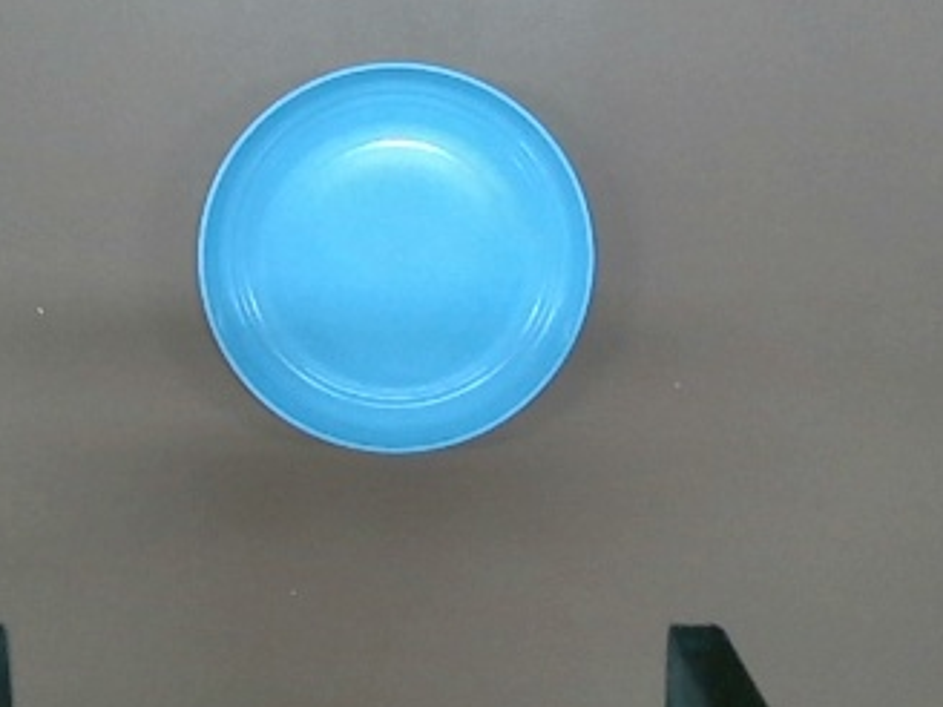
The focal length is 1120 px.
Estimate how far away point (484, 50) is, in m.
0.571
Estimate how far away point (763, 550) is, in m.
0.610
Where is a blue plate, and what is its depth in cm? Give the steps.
Pixel: (392, 237)
Edge pixels: (258, 120), (533, 395)
Size in the image = sqrt((533 - 258)^2 + (395 - 120)^2) = 389 px
Physical size ≈ 19.7 cm
Depth = focal length * physical size / size in the image = 1120 * 19.7 / 389 = 56.7 cm
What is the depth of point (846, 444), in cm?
60.3
